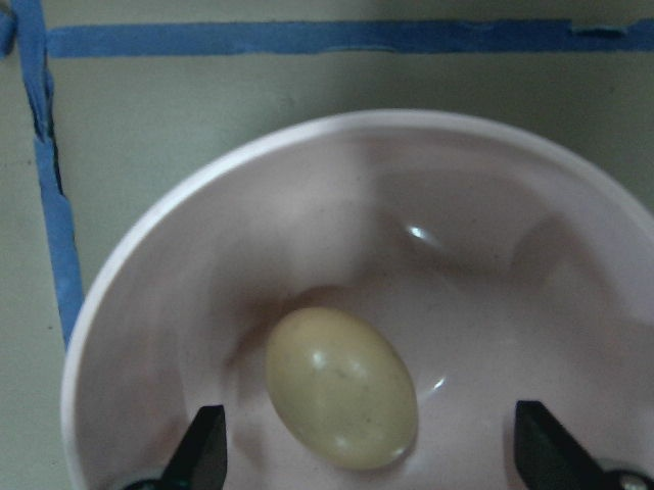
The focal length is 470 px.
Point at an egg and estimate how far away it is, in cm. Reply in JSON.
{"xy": [341, 392], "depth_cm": 14.3}
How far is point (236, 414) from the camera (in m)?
0.167
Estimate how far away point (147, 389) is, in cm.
13.3
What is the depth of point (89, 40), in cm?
15.2
